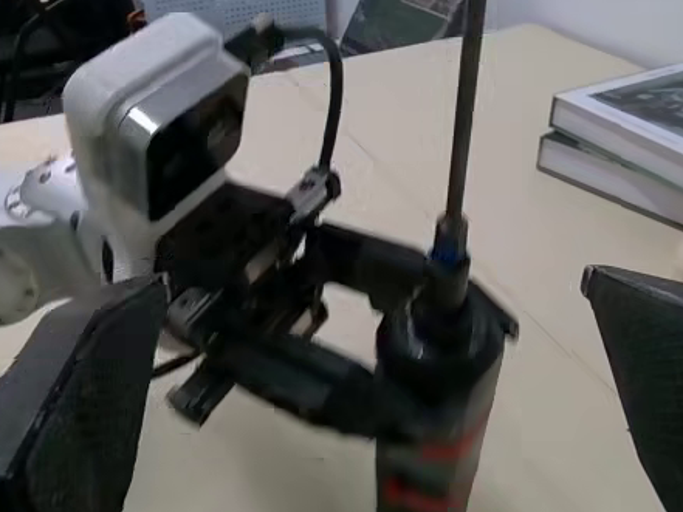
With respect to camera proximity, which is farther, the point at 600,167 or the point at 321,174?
the point at 600,167

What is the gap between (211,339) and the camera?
18.1 cm

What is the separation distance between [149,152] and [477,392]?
10.8 cm

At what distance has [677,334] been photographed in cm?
7.9

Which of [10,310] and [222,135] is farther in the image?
[10,310]

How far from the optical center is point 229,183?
204 mm

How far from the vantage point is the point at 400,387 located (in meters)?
0.17

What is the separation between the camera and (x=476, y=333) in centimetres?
16.4

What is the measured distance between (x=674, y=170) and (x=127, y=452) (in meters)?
0.46

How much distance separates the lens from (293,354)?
174 millimetres

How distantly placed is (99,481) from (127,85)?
0.10m

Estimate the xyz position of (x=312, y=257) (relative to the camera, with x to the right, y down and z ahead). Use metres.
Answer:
(-0.010, 0.001, 0.217)

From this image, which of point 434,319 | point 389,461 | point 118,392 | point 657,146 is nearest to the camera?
point 118,392

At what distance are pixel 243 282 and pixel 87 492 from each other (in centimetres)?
11.9

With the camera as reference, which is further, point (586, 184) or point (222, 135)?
point (586, 184)

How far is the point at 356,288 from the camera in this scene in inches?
8.47

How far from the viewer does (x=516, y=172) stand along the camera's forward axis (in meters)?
0.54

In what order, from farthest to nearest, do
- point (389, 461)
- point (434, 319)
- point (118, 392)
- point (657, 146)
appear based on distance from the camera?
point (657, 146)
point (389, 461)
point (434, 319)
point (118, 392)

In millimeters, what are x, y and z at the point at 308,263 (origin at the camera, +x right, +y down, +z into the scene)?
(-12, 3, 217)

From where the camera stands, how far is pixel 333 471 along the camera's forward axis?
0.30 m

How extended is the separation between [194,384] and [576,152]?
421 millimetres

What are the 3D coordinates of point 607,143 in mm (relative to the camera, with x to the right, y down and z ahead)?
(211, -90, 487)
